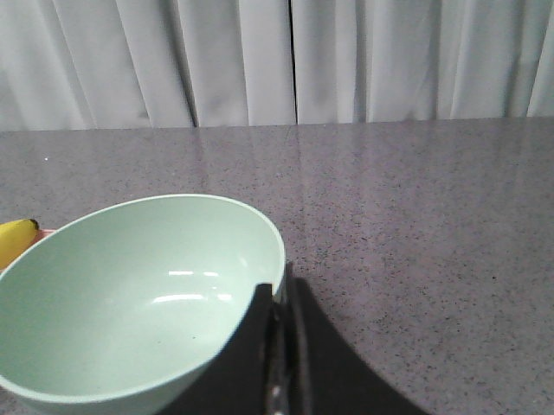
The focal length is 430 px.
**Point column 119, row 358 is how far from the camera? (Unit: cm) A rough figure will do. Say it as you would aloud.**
thirty-three centimetres

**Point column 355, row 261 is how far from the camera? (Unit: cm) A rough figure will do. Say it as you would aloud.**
forty-three centimetres

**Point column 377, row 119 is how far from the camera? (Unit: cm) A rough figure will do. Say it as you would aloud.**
seventy-five centimetres

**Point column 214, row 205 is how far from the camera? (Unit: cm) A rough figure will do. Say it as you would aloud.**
thirty-seven centimetres

